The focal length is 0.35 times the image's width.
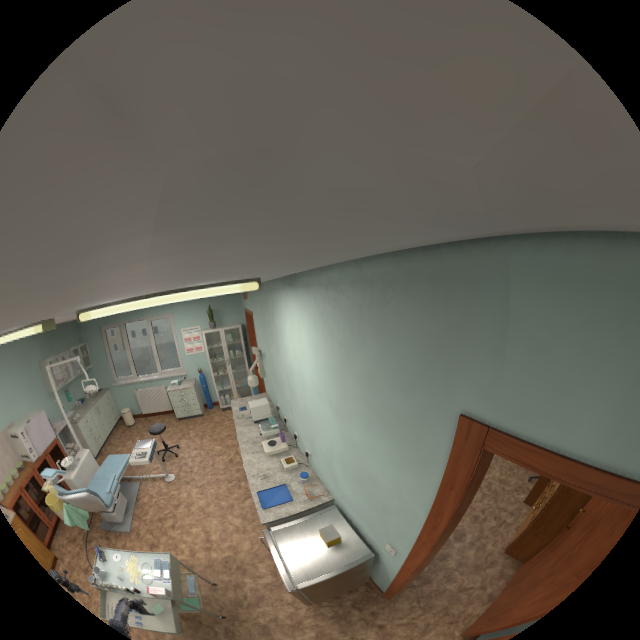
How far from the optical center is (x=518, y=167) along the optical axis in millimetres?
77

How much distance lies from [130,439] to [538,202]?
5.446 m

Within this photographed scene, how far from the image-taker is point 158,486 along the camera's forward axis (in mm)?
1973

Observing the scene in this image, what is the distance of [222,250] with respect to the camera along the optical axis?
0.315m

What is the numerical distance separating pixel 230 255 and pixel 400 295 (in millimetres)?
425

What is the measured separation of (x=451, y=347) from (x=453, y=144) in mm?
453

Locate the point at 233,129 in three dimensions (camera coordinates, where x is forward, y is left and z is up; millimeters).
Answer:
(63, 35, 78)

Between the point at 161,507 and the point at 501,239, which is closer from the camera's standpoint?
the point at 501,239

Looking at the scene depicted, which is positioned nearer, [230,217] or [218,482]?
[230,217]

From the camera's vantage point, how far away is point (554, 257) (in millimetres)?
204

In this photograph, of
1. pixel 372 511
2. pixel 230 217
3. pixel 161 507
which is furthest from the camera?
pixel 161 507

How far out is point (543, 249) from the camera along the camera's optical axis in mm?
219

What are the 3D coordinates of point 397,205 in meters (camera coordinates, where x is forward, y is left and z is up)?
(0.185, -0.074, 0.109)

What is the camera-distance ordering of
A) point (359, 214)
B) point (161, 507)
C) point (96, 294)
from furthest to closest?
point (161, 507) → point (96, 294) → point (359, 214)

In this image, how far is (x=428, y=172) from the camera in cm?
11.2

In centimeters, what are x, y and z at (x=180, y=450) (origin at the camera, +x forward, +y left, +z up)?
(287.1, 240.0, -224.5)

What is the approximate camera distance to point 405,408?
0.600 m

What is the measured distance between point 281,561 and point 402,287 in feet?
5.529

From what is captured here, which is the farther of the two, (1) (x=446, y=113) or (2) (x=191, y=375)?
(2) (x=191, y=375)

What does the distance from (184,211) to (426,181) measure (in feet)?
0.593

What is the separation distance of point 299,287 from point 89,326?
5262 millimetres

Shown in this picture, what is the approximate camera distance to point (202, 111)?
0.153 ft

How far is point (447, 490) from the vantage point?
427mm
